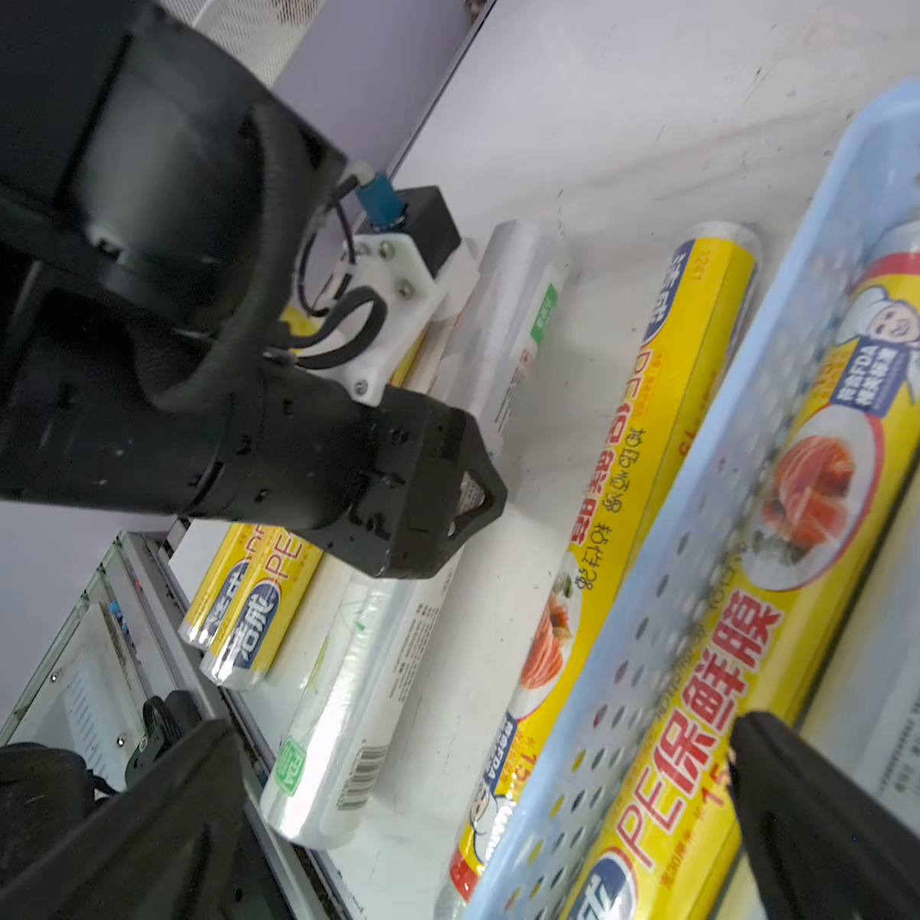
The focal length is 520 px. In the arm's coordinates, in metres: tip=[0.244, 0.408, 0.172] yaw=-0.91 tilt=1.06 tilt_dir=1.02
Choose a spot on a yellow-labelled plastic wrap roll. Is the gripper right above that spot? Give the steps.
Yellow-labelled plastic wrap roll: at (666, 848)
Going straight down, the gripper lands at: (654, 747)
Error right in the image ~ 0.001 m
Error up in the image ~ -0.027 m
Image right, in the arm's axes = (cos(yaw), sin(yaw)) = (cos(-0.91), sin(-0.91)) = (0.614, -0.790)
Image up, in the arm's axes = (-sin(yaw), cos(yaw)) = (0.790, 0.614)
Move = error right * image right + error up * image up = 0.001 * (0.614, -0.790) + (-0.027) * (0.790, 0.614) = (-0.021, -0.017) m
Target = tip + move = (0.244, 0.408) + (-0.021, -0.017) = (0.223, 0.391) m
Length of the move = sqrt((-0.021)**2 + (-0.017)**2) = 0.027 m
Lined up (within 0.02 m)? 0.027 >= 0.02, so no
